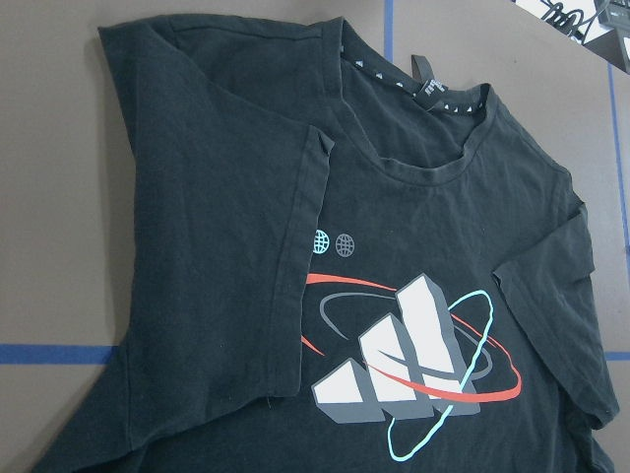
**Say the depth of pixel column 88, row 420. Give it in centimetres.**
Pixel column 88, row 420 sits about 23.9 cm away.

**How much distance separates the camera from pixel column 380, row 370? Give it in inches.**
The camera is 13.5 in from pixel column 380, row 370.

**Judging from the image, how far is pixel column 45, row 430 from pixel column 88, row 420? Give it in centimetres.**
That's roughly 2.0 cm.

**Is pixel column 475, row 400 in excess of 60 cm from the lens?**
No.

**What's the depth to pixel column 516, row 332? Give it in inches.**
Roughly 17.0 in.

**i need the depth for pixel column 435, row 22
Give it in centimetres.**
Estimated at 45.0 cm.

